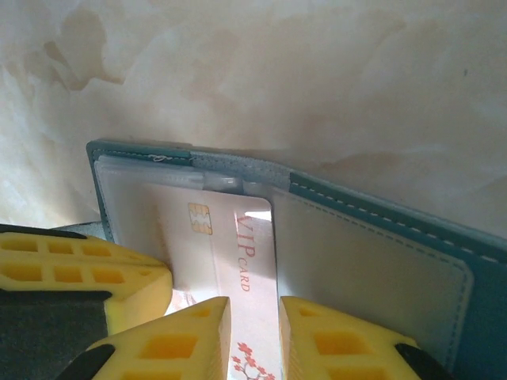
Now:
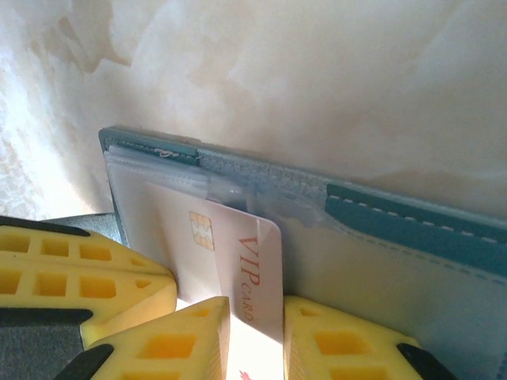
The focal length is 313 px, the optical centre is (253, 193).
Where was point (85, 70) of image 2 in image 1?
[71, 88]
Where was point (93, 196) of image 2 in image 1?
[73, 209]
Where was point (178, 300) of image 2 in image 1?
[174, 290]
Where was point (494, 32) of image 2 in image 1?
[406, 59]
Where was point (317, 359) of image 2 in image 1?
on the gripper
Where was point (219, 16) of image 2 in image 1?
[209, 44]
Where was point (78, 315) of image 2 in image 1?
[100, 295]
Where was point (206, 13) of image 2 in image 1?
[198, 41]
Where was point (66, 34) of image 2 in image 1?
[52, 56]
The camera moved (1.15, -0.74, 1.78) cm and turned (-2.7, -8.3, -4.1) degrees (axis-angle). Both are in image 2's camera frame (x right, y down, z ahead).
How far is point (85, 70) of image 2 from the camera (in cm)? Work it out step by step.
Same point in image 1: (71, 88)
Lens distortion: small
With the camera's turn undone = (71, 88) rotated by (2.7, 8.3, 4.1) degrees = (133, 68)
Parallax in x = 133 − 85 = 48 px
Pixels from centre = 133 − 253 = -120 px
Depth = (focal length × move right − pixels from centre × move ahead) ÷ parallax = (313 × 1.15 − (-120) × 1.78) ÷ 48 = (359.95 − (-213.6)) ÷ 48 = 573.55 ÷ 48 = 11.9 cm
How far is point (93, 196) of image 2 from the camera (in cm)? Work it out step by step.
Same point in image 1: (73, 209)
Lens distortion: small
With the camera's turn undone = (73, 209) rotated by (2.7, 8.3, 4.1) degrees = (129, 183)
Parallax in x = 129 − 93 = 36 px
Pixels from centre = 129 − 253 = -124 px
Depth = (focal length × move right − pixels from centre × move ahead) ÷ parallax = (313 × 1.15 − (-124) × 1.78) ÷ 36 = (359.95 − (-220.72)) ÷ 36 = 580.67 ÷ 36 = 16.1 cm
